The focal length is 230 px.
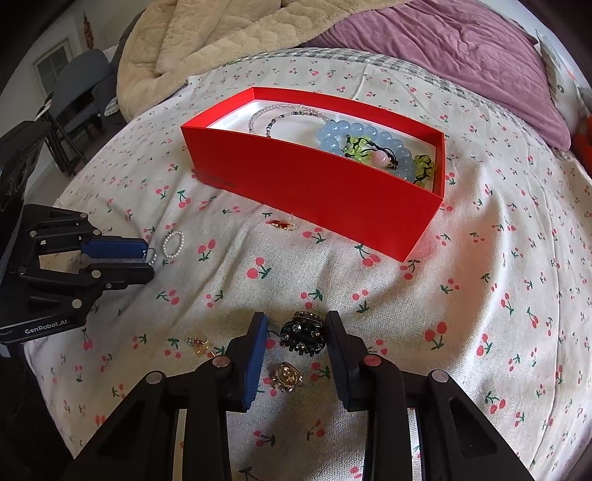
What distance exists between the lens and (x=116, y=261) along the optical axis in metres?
0.122

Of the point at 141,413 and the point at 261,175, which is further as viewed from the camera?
the point at 261,175

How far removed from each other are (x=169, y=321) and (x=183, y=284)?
0.026 meters

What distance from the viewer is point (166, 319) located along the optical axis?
0.396ft

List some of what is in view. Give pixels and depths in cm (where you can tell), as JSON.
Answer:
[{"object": "purple quilt", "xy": [462, 48]}, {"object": "pearl ring", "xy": [173, 244]}, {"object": "clear bead strand", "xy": [260, 113]}, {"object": "red box", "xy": [315, 184], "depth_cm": 12.2}, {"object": "beige blanket", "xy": [221, 33]}, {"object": "blue bead bracelet", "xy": [355, 133]}]

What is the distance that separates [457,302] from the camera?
0.355 ft

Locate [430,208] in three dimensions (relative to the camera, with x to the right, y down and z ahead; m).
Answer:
(0.064, -0.025, 0.094)

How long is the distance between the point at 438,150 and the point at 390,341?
132mm

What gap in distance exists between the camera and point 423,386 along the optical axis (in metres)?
0.062

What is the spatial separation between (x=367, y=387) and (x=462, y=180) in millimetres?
200

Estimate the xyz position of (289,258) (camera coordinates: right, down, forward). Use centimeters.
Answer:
(-0.4, -0.1, 13.5)

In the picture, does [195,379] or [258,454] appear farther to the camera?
[258,454]

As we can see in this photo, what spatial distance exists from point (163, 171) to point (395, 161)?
8.21 inches

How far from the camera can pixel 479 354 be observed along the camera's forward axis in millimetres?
91

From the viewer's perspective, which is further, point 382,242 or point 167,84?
point 167,84

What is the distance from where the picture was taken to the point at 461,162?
170 millimetres

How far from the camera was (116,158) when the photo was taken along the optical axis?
0.860ft

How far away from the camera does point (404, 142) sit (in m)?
0.138
